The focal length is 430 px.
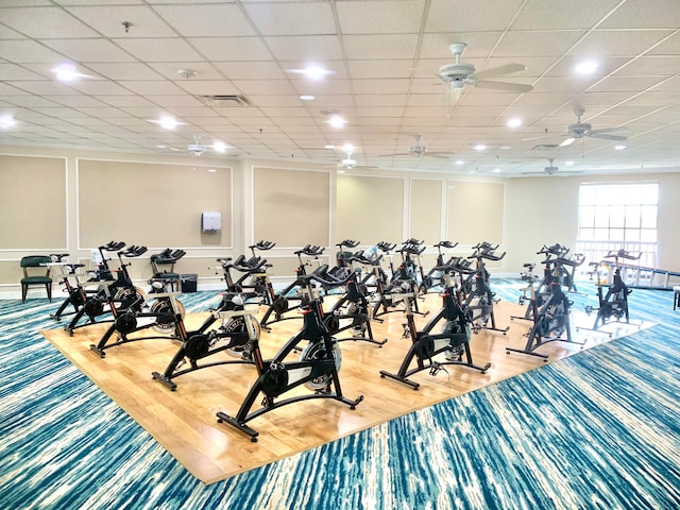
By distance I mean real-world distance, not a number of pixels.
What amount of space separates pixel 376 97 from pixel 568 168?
846 centimetres

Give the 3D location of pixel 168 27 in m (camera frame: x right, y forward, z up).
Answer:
(-1.32, 3.29, 1.76)

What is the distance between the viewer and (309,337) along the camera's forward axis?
3.36 metres

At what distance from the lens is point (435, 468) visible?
2.67 meters

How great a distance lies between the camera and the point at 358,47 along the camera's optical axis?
11.7 feet

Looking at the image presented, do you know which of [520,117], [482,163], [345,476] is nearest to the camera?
[345,476]

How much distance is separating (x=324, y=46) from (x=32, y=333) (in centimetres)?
545

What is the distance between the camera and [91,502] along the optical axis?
2312 mm

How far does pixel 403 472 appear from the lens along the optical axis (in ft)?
8.59

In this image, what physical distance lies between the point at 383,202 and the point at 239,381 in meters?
8.60

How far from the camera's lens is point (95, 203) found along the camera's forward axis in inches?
352

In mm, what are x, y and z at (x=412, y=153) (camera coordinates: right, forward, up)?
(1282, 7508, 1787)

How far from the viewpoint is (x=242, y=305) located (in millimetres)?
3523

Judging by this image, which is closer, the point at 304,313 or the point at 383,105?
the point at 304,313

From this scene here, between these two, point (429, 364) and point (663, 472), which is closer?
point (663, 472)

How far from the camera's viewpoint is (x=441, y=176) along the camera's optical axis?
496 inches

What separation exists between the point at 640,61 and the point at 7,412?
20.0 ft

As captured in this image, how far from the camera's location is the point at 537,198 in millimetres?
12945

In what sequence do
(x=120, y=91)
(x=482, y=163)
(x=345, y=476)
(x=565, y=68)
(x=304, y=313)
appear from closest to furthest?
(x=345, y=476)
(x=304, y=313)
(x=565, y=68)
(x=120, y=91)
(x=482, y=163)

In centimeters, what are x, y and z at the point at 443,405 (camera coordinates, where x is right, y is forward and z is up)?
(88, 363, -128)

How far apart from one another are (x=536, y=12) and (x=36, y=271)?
9623mm

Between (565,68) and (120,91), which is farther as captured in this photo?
(120,91)

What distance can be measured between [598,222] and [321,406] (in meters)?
12.0
